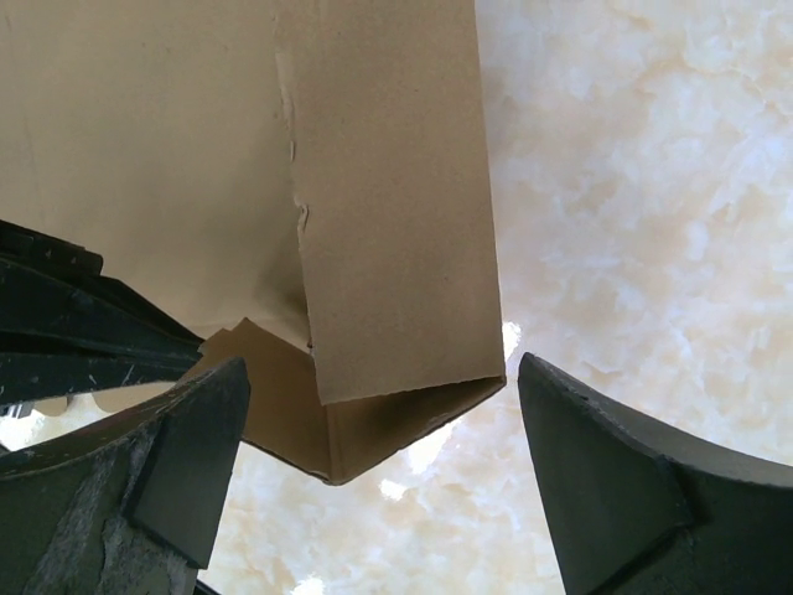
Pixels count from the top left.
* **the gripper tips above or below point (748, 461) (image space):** Above.
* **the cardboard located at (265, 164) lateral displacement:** Left: 83 mm.
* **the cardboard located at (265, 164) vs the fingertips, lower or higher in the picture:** Higher.
